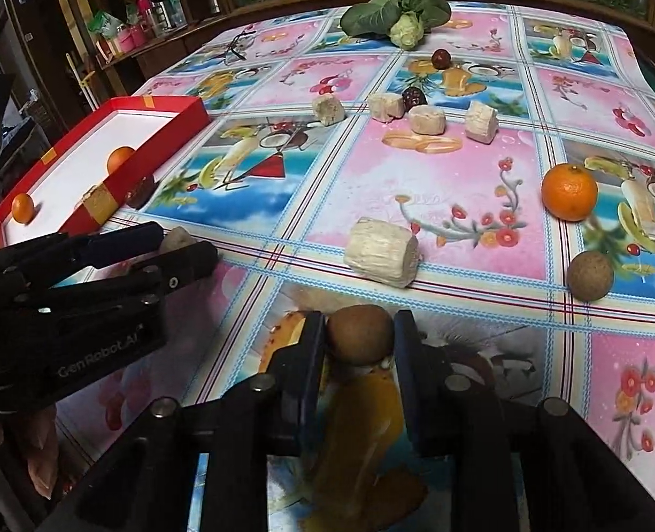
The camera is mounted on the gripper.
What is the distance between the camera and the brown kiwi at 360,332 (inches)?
The brown kiwi at 360,332 sits about 4.2 in away.
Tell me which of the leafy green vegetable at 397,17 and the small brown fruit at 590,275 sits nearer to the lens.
The small brown fruit is nearer the lens.
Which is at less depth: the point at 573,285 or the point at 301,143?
The point at 573,285 is the nearer one.
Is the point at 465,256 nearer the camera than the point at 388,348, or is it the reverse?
The point at 388,348 is in front.
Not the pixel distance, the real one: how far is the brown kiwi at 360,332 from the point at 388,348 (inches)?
Somewhere around 0.5 in.
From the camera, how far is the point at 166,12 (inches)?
Looks like 46.9 in.
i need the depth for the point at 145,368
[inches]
5.5 in from the camera.
